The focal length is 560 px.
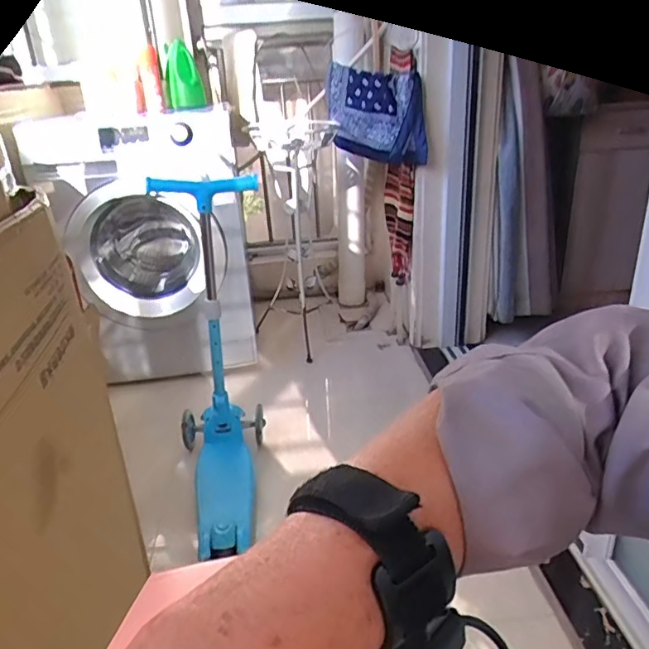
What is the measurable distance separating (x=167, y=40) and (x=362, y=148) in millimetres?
819

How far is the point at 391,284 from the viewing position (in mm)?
2213

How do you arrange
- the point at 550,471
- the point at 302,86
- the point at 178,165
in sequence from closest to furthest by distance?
the point at 550,471 → the point at 178,165 → the point at 302,86

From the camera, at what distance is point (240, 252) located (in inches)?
65.77

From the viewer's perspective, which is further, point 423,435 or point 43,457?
point 43,457

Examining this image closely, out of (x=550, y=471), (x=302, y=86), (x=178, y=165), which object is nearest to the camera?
(x=550, y=471)

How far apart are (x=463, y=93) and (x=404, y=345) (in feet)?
2.606

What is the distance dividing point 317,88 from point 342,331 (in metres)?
0.937

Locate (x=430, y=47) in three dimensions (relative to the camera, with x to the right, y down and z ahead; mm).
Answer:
(285, -748, 1525)

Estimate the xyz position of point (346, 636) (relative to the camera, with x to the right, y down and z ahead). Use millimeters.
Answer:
(7, 99, 178)

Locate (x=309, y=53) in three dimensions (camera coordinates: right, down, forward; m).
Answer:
(-0.060, -1.070, 2.228)

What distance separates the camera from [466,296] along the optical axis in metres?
1.735

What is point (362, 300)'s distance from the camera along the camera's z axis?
2.220 m

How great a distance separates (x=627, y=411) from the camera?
9.36 inches

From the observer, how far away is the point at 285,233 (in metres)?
2.222

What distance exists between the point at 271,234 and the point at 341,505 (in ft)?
7.132

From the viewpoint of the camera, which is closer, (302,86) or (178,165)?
(178,165)

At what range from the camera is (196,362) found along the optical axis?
1.834 meters

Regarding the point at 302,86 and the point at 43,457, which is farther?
the point at 302,86

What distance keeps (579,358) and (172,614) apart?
209 millimetres

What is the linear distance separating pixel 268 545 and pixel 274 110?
2.142 meters

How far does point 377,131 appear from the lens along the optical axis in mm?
1689

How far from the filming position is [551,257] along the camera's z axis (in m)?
1.676
